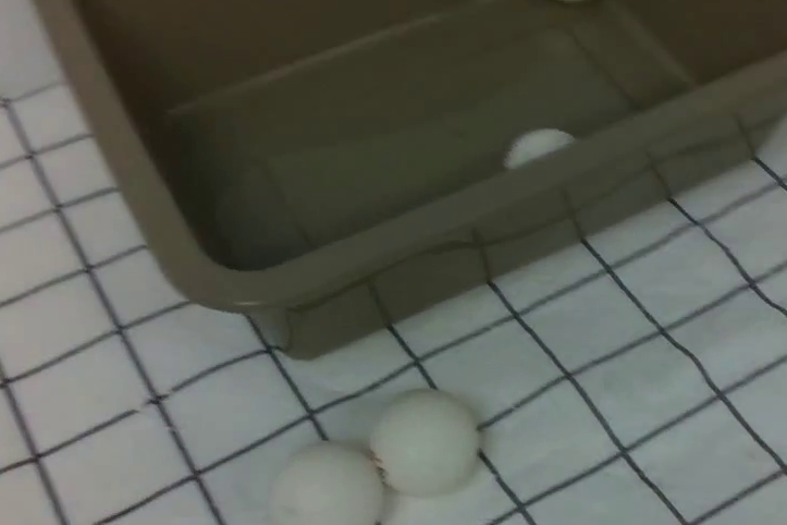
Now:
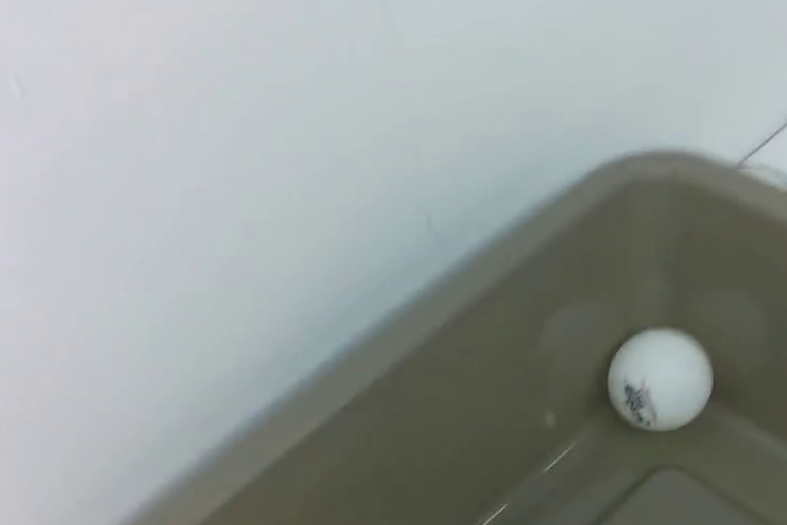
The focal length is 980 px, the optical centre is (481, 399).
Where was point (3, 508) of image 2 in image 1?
out of view
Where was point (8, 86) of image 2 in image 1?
out of view
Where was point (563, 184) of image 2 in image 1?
out of view
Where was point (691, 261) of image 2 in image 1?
out of view
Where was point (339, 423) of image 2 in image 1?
out of view
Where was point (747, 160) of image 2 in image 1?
out of view
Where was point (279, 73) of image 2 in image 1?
out of view
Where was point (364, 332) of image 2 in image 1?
out of view
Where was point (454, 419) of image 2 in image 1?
out of view
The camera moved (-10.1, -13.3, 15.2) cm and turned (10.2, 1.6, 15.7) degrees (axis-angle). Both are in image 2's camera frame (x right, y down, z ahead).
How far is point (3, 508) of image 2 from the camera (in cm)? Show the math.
Same point in image 1: out of view, so can't triangulate
Estimated depth ~ 28.9 cm
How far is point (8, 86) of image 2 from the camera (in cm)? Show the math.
Same point in image 1: out of view, so can't triangulate
Estimated depth ~ 23.1 cm
